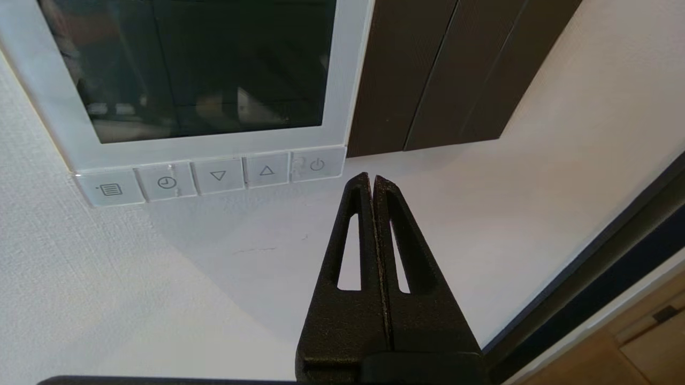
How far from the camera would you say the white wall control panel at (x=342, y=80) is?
I'd estimate 106 mm.
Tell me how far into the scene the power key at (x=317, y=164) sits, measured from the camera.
Depth: 126 mm.
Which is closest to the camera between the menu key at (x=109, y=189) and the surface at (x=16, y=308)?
That would be the menu key at (x=109, y=189).
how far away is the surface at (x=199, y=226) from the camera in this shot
The depth is 152 mm.
